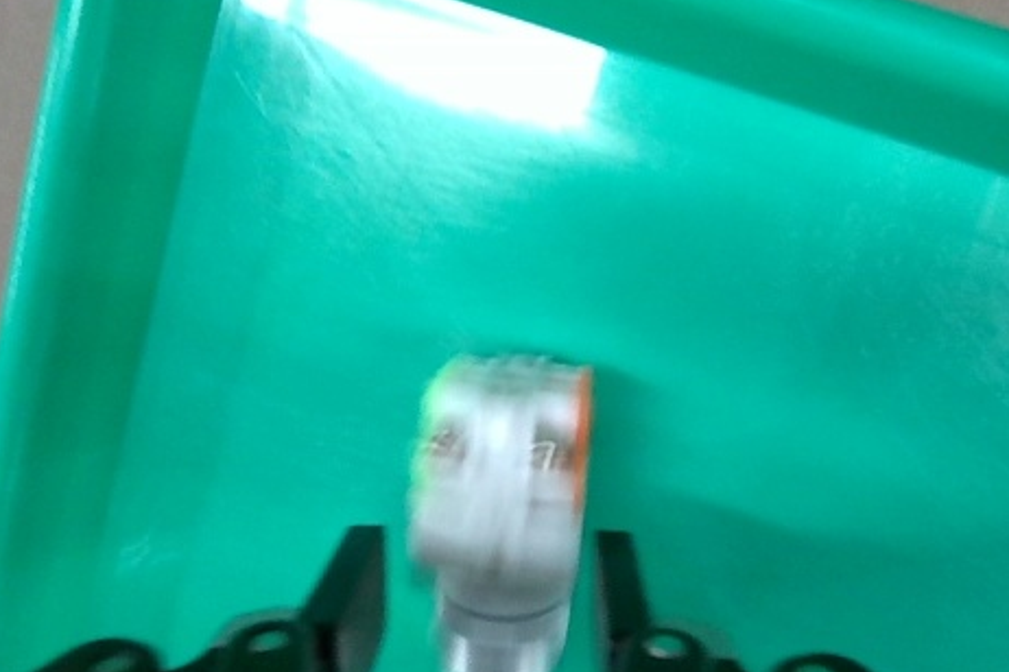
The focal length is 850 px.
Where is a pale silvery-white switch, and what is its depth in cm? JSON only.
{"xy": [501, 524], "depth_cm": 15.6}
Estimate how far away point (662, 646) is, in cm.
11.7
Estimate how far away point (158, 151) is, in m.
0.189
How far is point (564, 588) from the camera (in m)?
0.158
